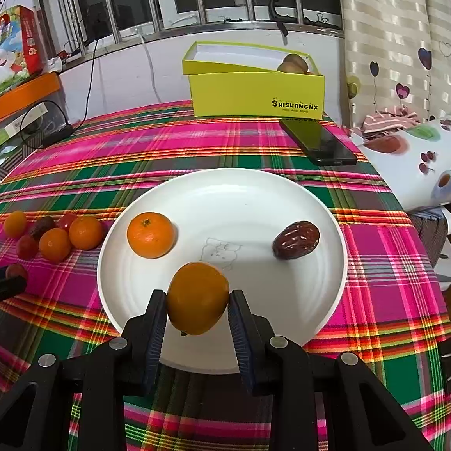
Q1. open gripper how much for the tangerine? Give it in centimeters.
A1. 4.1 cm.

Q2. How far should the jaws open to grab the date? Give it in centimeters.
A2. 2.6 cm.

Q3. I want to know how far the white plate is from the camera. Give it in centimeters.
A3. 19.2 cm.

Q4. I want to know how far the yellow box is from the camera. Give it in centimeters.
A4. 39.1 cm.

Q5. Looking at this photo, what's the depth of the orange fruit? Give it in centimeters.
A5. 11.1 cm.

